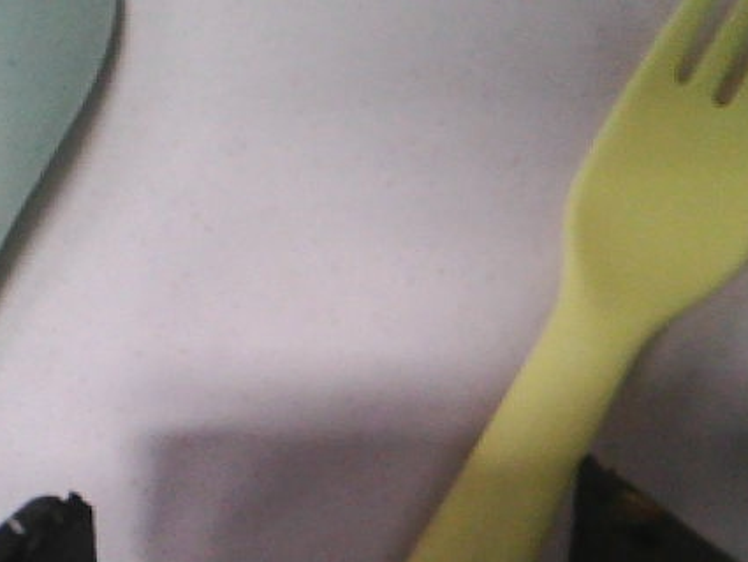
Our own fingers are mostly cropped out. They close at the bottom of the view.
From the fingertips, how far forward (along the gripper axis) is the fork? Estimated 22 millimeters.
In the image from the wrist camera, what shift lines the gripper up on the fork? Shift it 49 millimeters to the right and 48 millimeters up.
